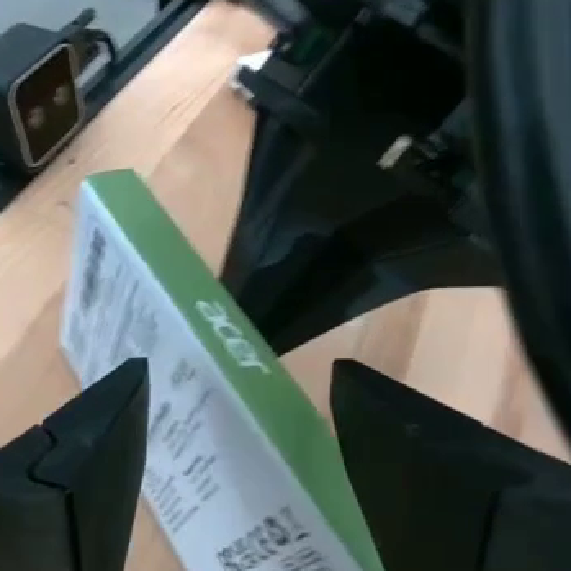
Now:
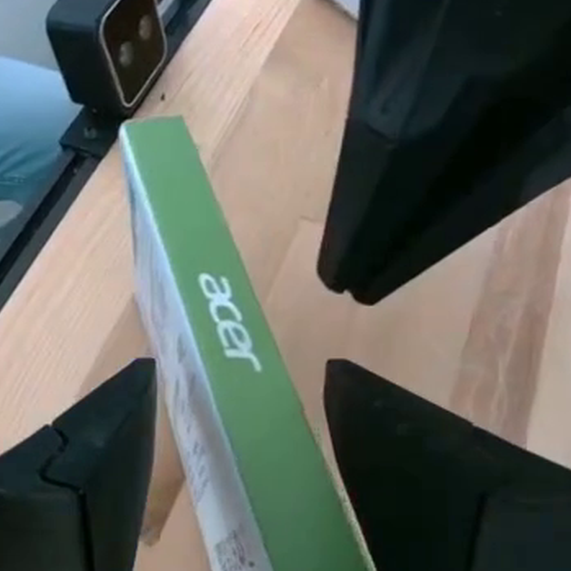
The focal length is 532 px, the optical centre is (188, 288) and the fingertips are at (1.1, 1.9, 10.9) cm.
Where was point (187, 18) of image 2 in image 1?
[109, 88]
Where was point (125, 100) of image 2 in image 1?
[31, 160]
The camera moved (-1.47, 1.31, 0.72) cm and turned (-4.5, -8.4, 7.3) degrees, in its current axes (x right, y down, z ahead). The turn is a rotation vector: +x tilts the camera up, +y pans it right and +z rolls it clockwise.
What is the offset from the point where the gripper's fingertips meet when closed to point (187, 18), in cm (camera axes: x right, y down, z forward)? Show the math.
Match in image 1: (109, 88)
Lens distortion: small
With the camera's turn undone = (109, 88) rotated by (4.5, 8.4, -7.3) degrees = (158, 49)
Disparity in y = 49 - 18 = 31 px
Pixels from centre = 49 - 288 = -239 px
Depth = (focal length × move down - pixels from centre × move ahead) / disparity = (532 × 1.31 - (-239) × 0.72) / 31 = (696.92 - (-172.08)) / 31 = 869 / 31 = 28.0 cm
Right of the camera = (x - centre x) × depth / focal length = (187 - 188) × 28.0 / 532 = -0.1 cm
Down from the camera = (y - centre y) × depth / focal length = (18 - 288) × 28.0 / 532 = -14.2 cm
Offset = (right, down, depth) - fingertips = (-0.1, -14.2, 28.0) - (1.1, 1.9, 10.9) = (-1.2, -16.1, 17.1) cm
Is that point where the fingertips would close? no
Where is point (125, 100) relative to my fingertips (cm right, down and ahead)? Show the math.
Match in image 1: (31, 160)
Lens distortion: small
With the camera's turn undone = (31, 160) rotated by (4.5, 8.4, -7.3) degrees = (93, 136)
Disparity in y = 136 - 100 = 36 px
Pixels from centre = 136 - 288 = -152 px
Depth = (focal length × move down - pixels from centre × move ahead) / disparity = (532 × 1.31 - (-152) × 0.72) / 36 = (696.92 - (-109.44)) / 36 = 806.36 / 36 = 22.4 cm
Right of the camera = (x - centre x) × depth / focal length = (125 - 188) × 22.4 / 532 = -2.7 cm
Down from the camera = (y - centre y) × depth / focal length = (100 - 288) × 22.4 / 532 = -7.9 cm
Offset = (right, down, depth) - fingertips = (-2.7, -7.9, 22.4) - (1.1, 1.9, 10.9) = (-3.8, -9.8, 11.5) cm
Is that point where the fingertips would close? no
